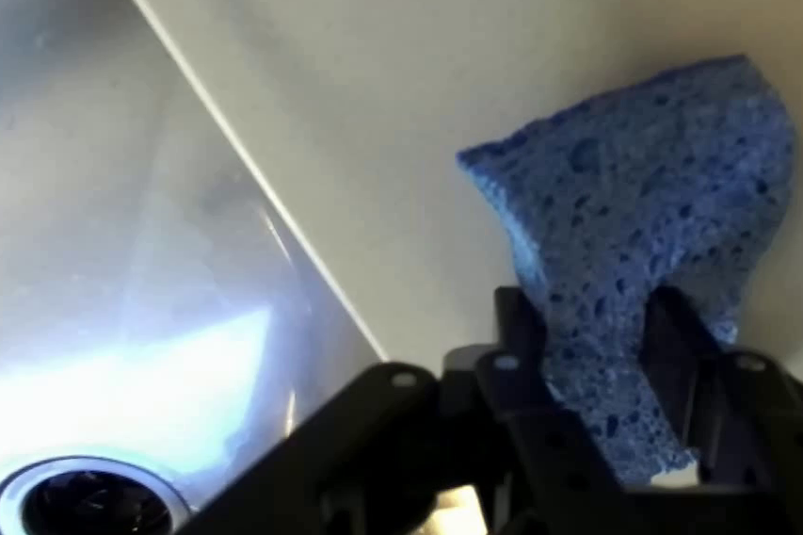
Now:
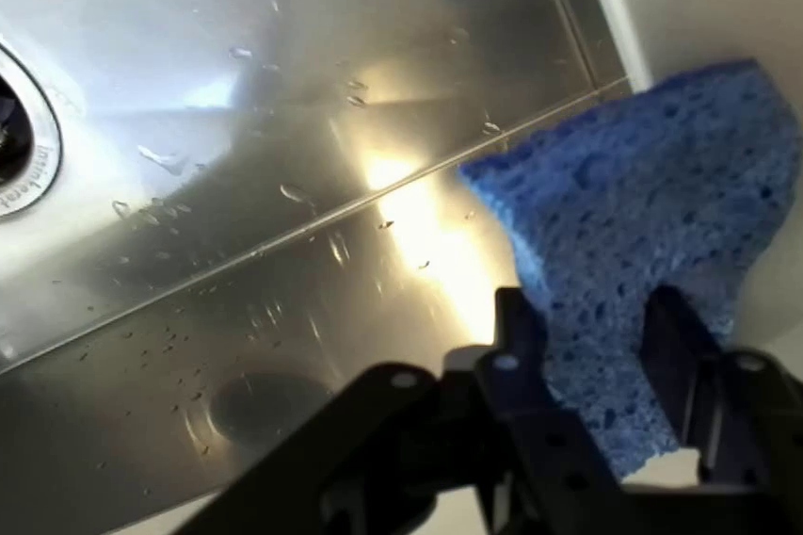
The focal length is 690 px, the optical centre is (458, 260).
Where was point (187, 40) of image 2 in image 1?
hidden
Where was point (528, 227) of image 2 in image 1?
moved
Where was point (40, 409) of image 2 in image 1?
out of view
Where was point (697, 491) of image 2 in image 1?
on the gripper
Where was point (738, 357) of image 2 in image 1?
on the gripper
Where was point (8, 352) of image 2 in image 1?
out of view
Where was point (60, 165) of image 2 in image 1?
out of view
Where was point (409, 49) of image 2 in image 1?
hidden
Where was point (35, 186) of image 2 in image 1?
out of view
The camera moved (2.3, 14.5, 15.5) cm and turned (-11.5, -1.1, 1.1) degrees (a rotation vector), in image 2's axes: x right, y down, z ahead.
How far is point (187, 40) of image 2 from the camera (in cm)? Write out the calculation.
Same point in image 1: hidden, so can't triangulate
Estimated depth ≈ 29.8 cm
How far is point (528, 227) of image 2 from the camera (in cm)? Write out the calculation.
Same point in image 1: it moved, so can't triangulate
Estimated depth ≈ 15.0 cm
